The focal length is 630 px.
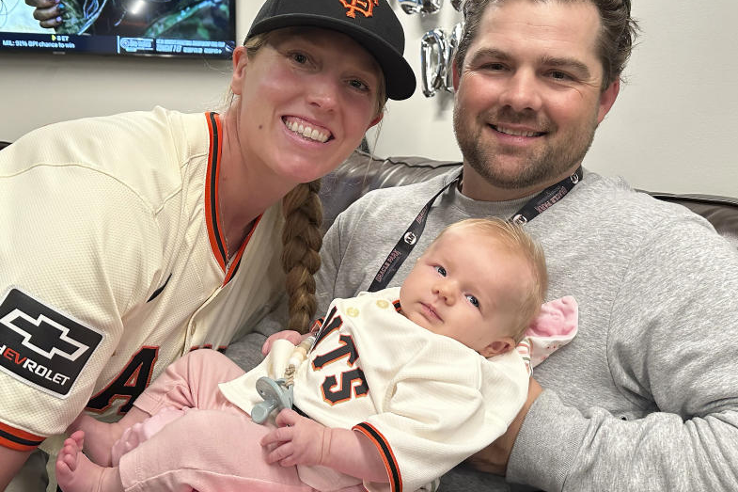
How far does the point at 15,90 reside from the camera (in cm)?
372

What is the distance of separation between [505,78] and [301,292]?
2.29 ft

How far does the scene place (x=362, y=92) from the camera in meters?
1.32

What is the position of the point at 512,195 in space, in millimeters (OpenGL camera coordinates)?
(337, 119, -1461)

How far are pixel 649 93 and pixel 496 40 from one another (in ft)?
2.59

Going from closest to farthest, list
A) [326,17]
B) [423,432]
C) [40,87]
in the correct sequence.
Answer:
1. [423,432]
2. [326,17]
3. [40,87]

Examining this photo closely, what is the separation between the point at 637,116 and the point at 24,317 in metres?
1.79

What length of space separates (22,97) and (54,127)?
3020 millimetres

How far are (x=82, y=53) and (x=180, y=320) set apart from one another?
3021 millimetres

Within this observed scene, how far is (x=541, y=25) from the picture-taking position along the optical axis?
1353 millimetres

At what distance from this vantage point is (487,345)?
1139mm

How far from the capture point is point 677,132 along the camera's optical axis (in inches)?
72.4

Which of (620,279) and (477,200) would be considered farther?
(477,200)

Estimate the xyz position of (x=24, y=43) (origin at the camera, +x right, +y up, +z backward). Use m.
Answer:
(-1.98, 1.17, -3.60)

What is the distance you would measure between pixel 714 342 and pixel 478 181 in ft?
2.15

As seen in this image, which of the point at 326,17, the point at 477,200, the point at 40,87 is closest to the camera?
the point at 326,17

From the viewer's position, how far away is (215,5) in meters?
3.95

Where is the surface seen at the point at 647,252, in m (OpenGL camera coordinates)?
(0.53, -0.01, -1.18)

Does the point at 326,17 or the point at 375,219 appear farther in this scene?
the point at 375,219

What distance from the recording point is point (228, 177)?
135 centimetres

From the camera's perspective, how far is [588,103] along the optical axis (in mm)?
1399

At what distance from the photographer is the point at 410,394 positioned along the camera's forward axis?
1.02 meters

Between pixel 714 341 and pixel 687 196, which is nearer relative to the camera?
pixel 714 341
